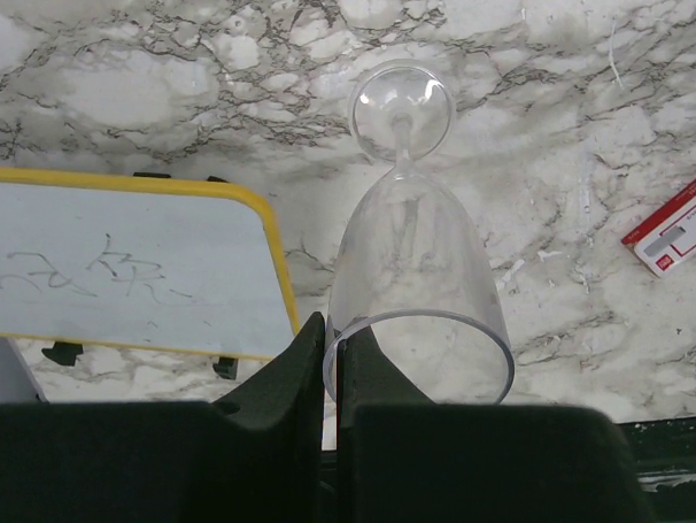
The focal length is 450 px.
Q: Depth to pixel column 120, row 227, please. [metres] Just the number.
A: 0.232
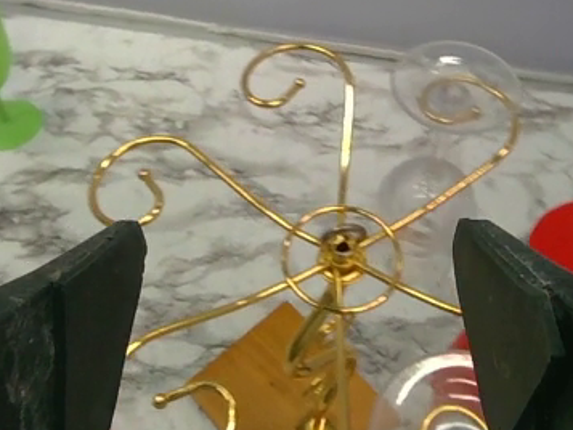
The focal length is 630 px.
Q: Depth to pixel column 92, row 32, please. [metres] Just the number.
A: 0.836
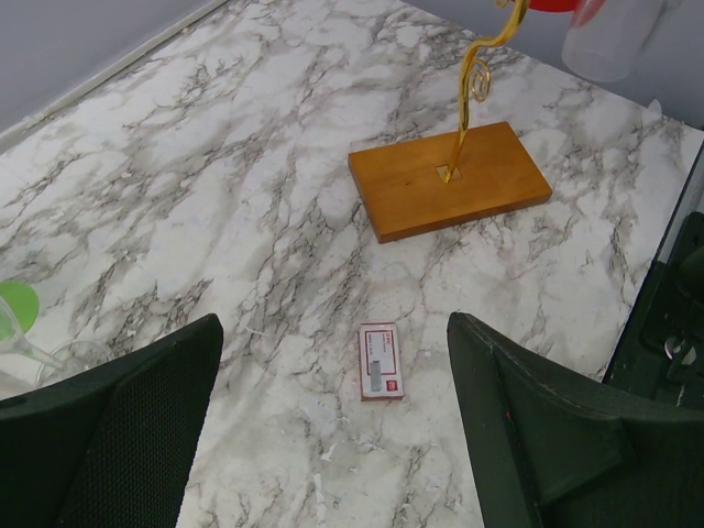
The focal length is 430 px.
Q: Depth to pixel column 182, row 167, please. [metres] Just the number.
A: 0.517
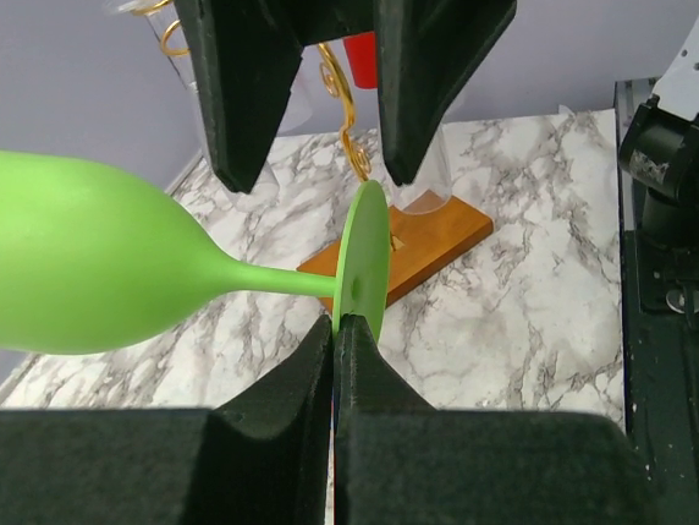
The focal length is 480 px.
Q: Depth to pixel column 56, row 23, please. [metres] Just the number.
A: 0.705
